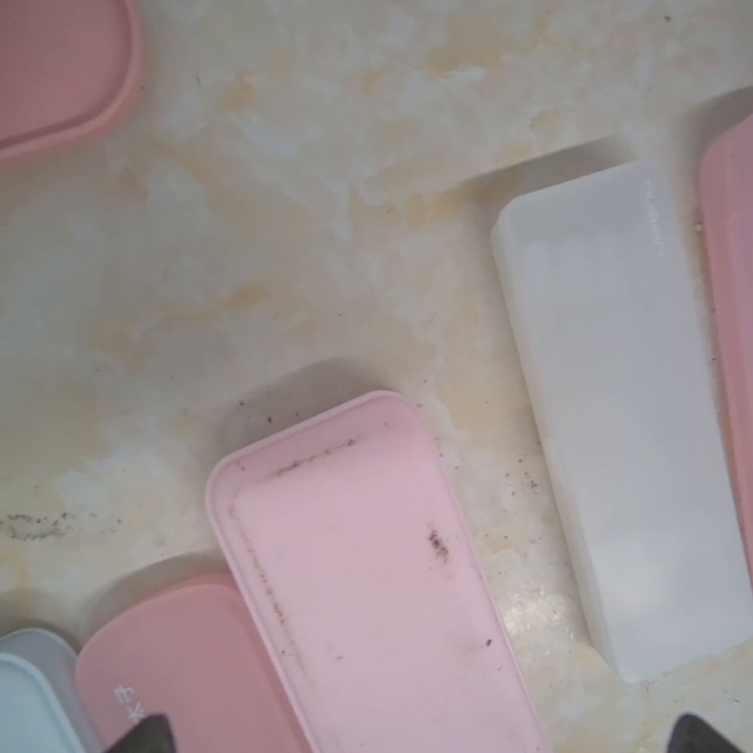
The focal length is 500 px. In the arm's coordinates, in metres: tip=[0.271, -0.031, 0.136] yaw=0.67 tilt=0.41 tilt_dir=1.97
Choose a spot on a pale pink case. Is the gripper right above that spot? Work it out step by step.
Pale pink case: pixel (371, 593)
Where the gripper would land: (374, 562)
Gap right in the picture ≈ -0.002 m
Gap up in the picture ≈ -0.012 m
Picture right, in the arm's axes = (cos(yaw), sin(yaw)) = (cos(0.67), sin(0.67)) = (0.784, 0.621)
Picture up, in the arm's axes = (-sin(yaw), cos(yaw)) = (-0.621, 0.784)
Move = gap right × picture right + gap up × picture up = -0.002 × (0.784, 0.621) + (-0.012) × (-0.621, 0.784) = (0.006, -0.011) m
Goal = tip + move = (0.271, -0.031) + (0.006, -0.011) = (0.277, -0.042) m
Length of the move = √(0.006² + (-0.011)²) = 0.013 m
Lined up (within 0.02 m)? 0.013 < 0.02, so yes
